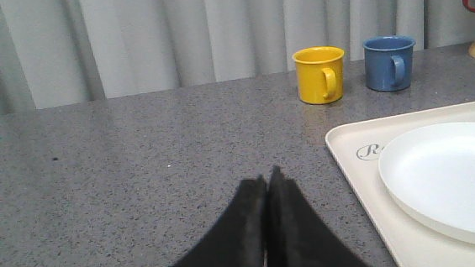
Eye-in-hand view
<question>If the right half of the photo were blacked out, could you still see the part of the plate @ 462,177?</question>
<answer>No.</answer>
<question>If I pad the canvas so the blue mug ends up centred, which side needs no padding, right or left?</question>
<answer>Left.</answer>
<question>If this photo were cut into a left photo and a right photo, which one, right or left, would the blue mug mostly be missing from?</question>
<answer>Left.</answer>
